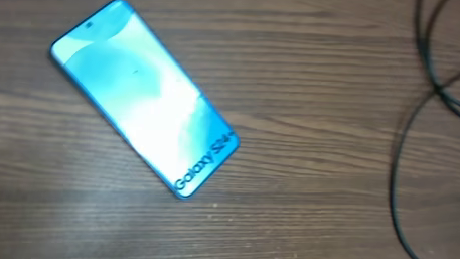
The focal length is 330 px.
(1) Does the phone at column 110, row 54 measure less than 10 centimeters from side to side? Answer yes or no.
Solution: yes
